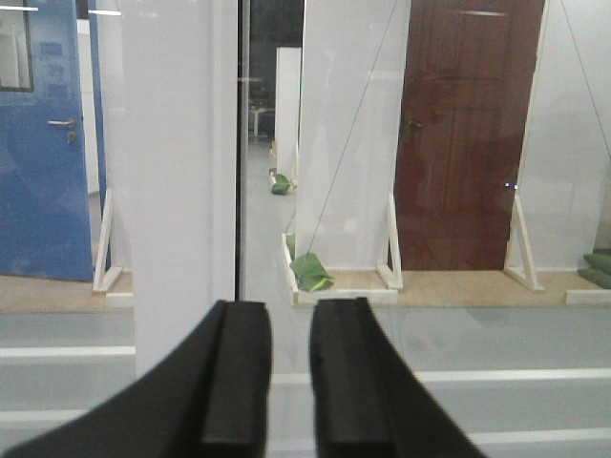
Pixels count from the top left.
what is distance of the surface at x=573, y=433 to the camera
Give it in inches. Its depth is about 17.6 in.
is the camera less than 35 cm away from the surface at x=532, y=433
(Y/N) N
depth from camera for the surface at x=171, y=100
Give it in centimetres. It's about 34.0 cm away.
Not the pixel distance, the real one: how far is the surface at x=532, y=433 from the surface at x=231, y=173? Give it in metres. Around 0.366 m.
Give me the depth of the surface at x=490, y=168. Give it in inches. Roughly 15.6 in from the viewpoint.
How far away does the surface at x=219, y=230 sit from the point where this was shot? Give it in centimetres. That's 37.0 cm.
